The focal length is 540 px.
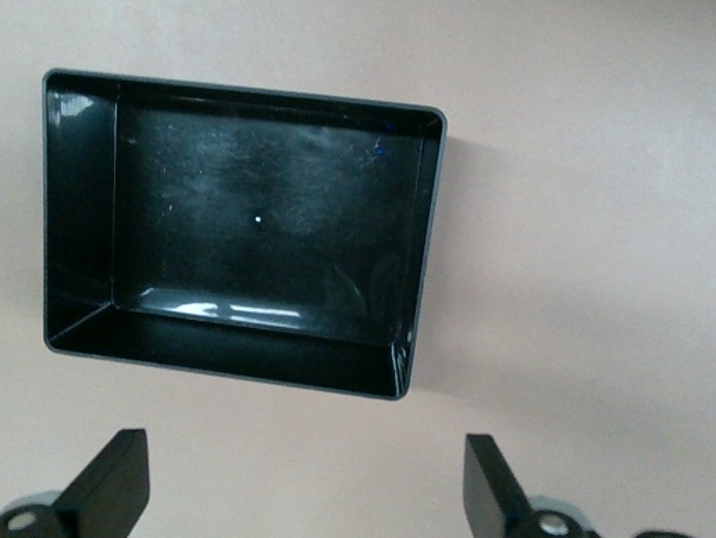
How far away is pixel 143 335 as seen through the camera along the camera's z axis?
0.504m

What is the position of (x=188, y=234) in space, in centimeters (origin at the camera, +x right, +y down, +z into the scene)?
(-17.1, -3.5, 53.7)

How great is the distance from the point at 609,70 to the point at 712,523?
474 mm

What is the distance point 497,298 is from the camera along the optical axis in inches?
20.96

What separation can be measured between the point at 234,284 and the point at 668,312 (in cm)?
42.7

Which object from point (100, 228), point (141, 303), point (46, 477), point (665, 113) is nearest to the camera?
point (665, 113)

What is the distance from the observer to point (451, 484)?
0.580 m

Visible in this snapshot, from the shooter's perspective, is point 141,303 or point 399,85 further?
point 141,303

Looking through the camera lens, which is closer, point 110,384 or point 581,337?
point 581,337

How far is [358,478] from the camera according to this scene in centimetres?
58.5

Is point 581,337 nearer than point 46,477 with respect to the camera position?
Yes

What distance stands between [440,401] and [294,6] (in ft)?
1.347

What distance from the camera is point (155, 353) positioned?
1.547ft

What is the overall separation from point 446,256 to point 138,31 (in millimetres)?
366

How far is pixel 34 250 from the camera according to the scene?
21.76 inches

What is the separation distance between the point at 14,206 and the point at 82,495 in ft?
1.744

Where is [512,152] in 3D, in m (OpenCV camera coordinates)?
(0.144, -0.109, 0.500)

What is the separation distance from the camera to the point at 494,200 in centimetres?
51.1

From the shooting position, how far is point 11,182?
538 millimetres

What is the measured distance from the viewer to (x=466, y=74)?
1.599ft

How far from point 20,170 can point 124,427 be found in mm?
294

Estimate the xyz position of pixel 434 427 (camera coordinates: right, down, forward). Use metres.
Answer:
(0.079, 0.165, 0.567)

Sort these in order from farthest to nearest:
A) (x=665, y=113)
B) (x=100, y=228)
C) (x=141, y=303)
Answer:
(x=141, y=303) → (x=100, y=228) → (x=665, y=113)
